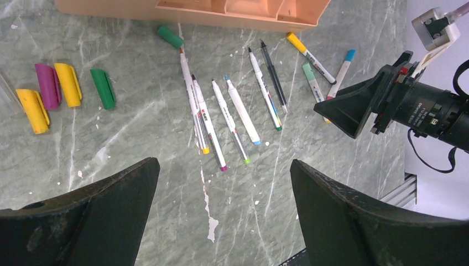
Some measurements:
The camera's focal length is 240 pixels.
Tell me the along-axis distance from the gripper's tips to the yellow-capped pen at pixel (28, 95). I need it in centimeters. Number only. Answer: 7.8
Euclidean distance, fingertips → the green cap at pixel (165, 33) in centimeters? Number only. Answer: 19.7
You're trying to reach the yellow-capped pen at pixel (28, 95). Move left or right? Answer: left
